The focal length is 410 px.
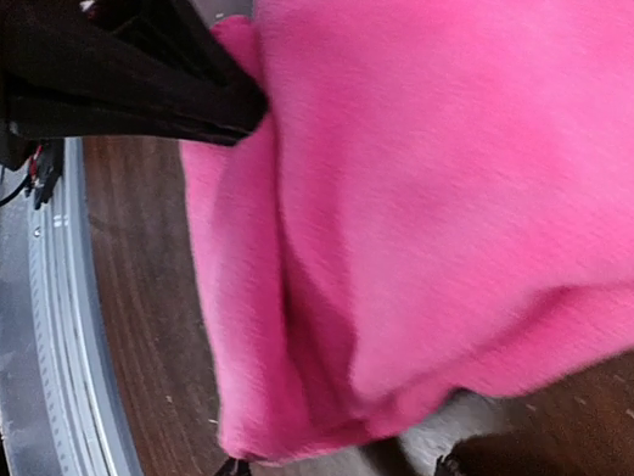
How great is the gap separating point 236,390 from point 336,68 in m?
0.084

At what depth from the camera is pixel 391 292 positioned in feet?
0.282

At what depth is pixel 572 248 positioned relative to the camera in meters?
0.063

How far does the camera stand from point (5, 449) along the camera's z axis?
0.511m

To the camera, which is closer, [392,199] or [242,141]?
[392,199]

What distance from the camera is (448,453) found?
0.299 ft

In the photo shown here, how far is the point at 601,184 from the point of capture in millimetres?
63

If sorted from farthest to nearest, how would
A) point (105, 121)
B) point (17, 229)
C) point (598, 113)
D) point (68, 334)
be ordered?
point (17, 229), point (68, 334), point (105, 121), point (598, 113)

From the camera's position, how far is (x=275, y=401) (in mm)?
87

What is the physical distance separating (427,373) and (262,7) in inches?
4.79

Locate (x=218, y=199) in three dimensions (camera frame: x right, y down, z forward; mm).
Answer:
(-28, -11, 114)

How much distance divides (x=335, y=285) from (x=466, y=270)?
0.110 feet

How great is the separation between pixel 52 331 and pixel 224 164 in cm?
27.7

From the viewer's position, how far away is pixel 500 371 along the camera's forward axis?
77 mm

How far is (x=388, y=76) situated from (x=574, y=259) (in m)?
0.061

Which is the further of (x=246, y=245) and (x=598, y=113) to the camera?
(x=246, y=245)

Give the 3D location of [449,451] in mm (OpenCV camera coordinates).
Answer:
(33, 54, 91)

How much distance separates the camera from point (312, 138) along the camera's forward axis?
10.5cm

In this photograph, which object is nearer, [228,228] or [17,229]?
[228,228]

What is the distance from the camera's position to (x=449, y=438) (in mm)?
92

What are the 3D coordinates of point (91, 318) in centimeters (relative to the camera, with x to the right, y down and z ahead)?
(-15.2, 5.2, 24.6)

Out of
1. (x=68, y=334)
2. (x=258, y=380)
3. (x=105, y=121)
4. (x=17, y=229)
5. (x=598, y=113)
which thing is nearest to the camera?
(x=598, y=113)

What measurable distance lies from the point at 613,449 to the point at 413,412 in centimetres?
5.0
